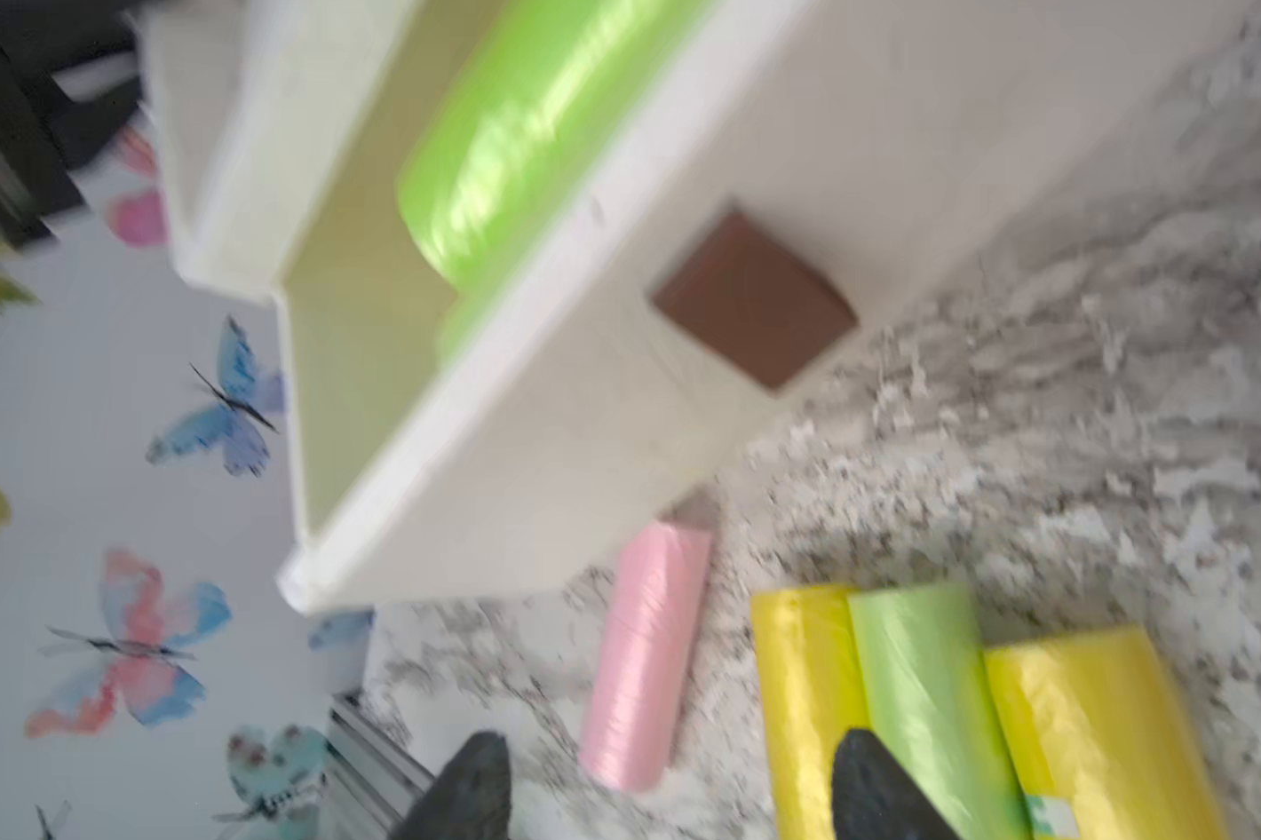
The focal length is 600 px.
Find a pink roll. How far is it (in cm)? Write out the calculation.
Location: (633, 704)
Edges: (602, 648), (687, 666)
Span in pixels = √((687 - 602)² + (666 - 648)²) = 87 px
Physical span ≈ 4.6 cm
Depth = focal length · physical span / span in pixels = 600 · 4.6 / 87 = 31.7 cm
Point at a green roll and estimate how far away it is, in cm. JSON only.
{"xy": [917, 630], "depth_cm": 21.5}
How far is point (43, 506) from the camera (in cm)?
48.4
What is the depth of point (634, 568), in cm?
31.6
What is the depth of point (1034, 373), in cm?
24.5
